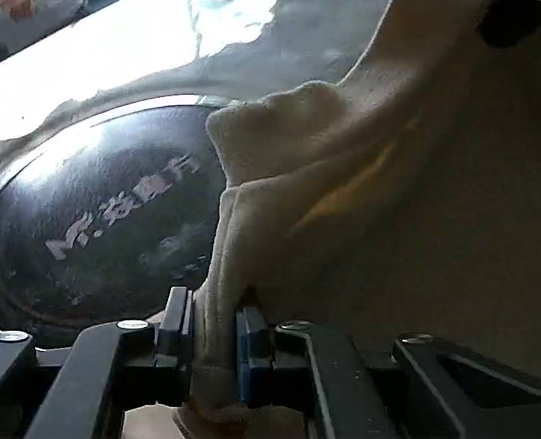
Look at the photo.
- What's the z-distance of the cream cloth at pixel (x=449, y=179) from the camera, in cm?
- 19.3 cm
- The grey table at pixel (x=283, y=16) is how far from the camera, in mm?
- 509 mm
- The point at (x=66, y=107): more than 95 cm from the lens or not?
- nope
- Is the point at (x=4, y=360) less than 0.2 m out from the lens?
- yep
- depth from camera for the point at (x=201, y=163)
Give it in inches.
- 14.3 in
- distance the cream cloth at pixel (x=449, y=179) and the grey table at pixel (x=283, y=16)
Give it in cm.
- 36.8 cm
